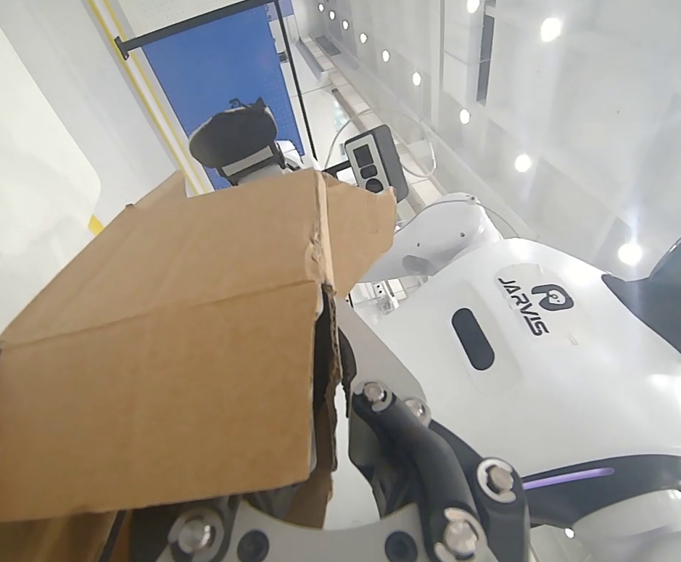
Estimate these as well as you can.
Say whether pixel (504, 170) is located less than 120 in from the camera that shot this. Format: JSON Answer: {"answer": false}
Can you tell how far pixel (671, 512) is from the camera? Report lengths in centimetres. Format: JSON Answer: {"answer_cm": 24.7}
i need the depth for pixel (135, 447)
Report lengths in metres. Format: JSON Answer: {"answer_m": 0.061}
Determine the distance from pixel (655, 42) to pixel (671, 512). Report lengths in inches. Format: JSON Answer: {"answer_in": 181.3}
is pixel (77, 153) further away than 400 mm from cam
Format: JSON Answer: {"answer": true}
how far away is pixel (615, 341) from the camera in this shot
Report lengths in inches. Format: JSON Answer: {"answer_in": 11.2}
